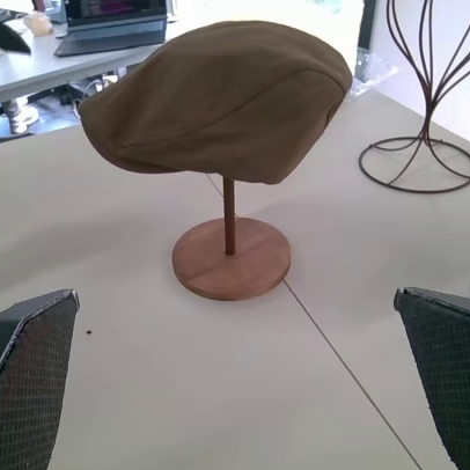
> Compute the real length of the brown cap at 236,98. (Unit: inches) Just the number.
7.9
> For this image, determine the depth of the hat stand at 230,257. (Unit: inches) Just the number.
21.4
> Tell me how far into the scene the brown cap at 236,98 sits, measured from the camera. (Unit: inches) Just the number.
14.2
